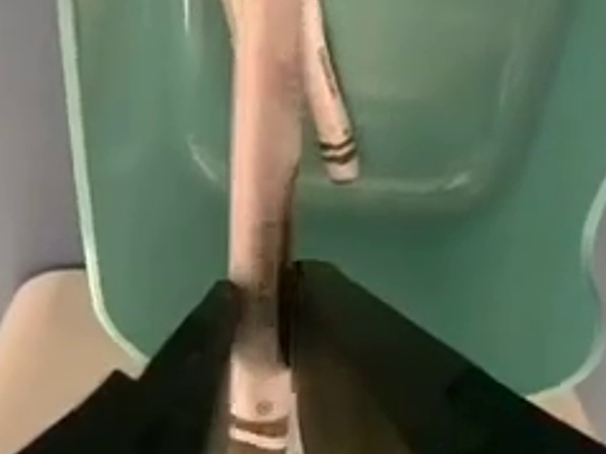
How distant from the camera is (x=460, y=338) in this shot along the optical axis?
0.192 m

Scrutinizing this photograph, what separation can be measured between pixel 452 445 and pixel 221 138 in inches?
5.79

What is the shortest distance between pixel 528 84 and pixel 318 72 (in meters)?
0.047

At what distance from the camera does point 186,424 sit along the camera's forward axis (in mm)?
64

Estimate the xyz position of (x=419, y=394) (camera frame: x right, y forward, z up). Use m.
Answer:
(0.009, 0.073, -0.014)

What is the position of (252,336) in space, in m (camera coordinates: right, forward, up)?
(-0.007, 0.107, -0.014)

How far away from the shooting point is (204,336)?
0.266ft

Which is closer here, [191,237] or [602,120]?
[602,120]

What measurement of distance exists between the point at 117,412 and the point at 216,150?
0.145 metres

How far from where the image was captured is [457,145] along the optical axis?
211 mm

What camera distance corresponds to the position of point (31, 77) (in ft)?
0.663

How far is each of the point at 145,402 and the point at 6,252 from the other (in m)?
0.197

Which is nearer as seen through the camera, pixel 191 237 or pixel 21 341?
pixel 191 237

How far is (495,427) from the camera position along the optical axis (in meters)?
0.068

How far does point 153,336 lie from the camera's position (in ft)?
0.586

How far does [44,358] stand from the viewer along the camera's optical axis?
0.212 metres

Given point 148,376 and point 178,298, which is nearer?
point 148,376
